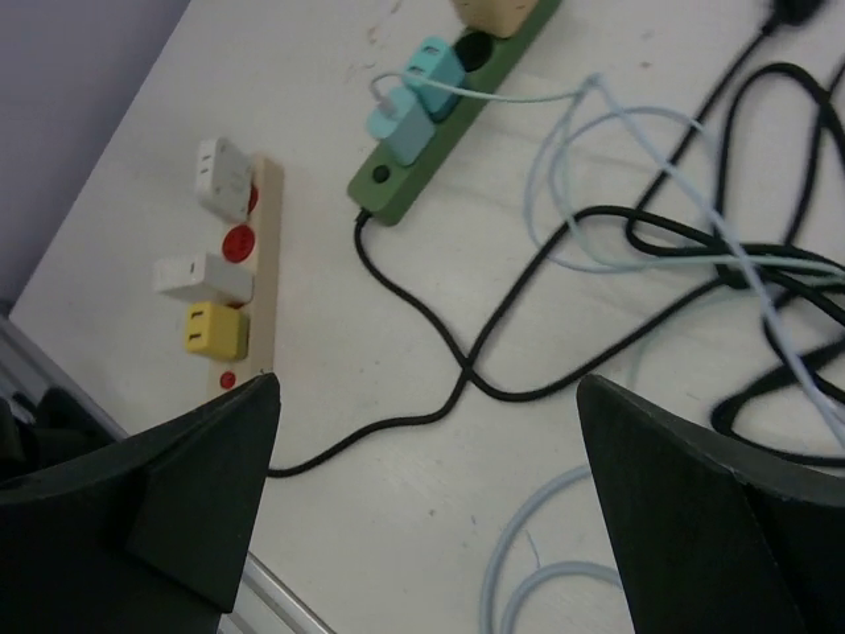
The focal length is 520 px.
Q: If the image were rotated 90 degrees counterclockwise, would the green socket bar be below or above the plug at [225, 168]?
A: above
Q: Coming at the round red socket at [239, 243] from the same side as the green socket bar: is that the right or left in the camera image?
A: right
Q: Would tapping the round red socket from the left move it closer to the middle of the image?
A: yes
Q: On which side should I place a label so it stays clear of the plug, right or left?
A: right
